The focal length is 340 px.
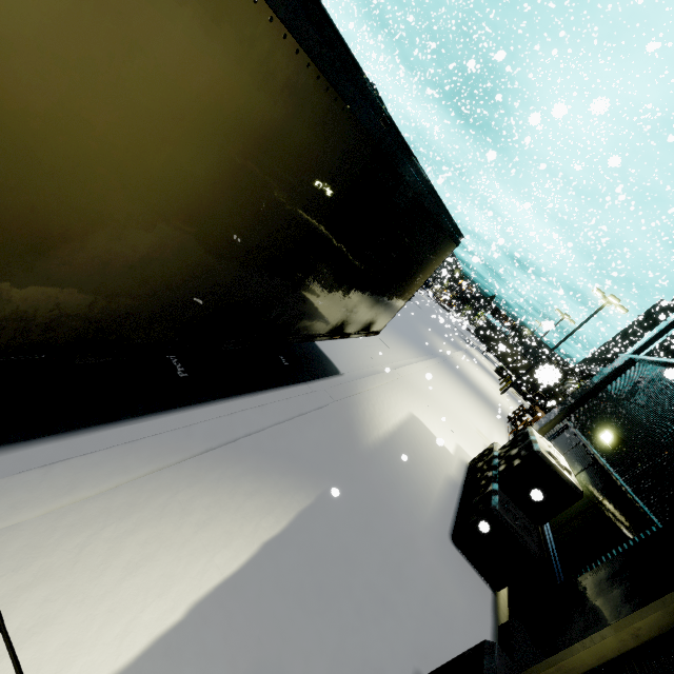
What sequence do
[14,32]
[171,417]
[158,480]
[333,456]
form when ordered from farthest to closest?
[333,456], [171,417], [158,480], [14,32]

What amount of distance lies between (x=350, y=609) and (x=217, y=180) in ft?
13.3

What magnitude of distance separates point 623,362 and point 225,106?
12040 mm

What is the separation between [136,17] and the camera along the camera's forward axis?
4.71 feet

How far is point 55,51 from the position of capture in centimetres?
135

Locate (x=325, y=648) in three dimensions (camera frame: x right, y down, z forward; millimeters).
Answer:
(-96, 2714, 2939)

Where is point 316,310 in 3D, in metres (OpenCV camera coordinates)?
(-0.29, -0.38, 4.77)

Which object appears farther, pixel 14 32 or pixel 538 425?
pixel 538 425

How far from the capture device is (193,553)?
281cm

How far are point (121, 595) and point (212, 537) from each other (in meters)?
0.79

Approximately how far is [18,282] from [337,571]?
378 cm

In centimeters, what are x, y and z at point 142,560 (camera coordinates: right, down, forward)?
(-146, 169, 254)

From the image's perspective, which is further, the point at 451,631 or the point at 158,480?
the point at 451,631

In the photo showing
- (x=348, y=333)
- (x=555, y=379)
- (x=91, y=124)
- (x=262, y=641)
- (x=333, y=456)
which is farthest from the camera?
(x=348, y=333)

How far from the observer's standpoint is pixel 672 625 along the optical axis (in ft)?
10.6

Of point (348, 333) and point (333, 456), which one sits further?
point (348, 333)

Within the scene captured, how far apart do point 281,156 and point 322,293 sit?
7.21ft

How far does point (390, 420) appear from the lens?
7.75 meters

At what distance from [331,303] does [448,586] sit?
169 inches

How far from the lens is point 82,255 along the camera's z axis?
6.60 feet

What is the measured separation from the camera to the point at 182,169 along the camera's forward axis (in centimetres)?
204

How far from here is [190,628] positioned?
242cm
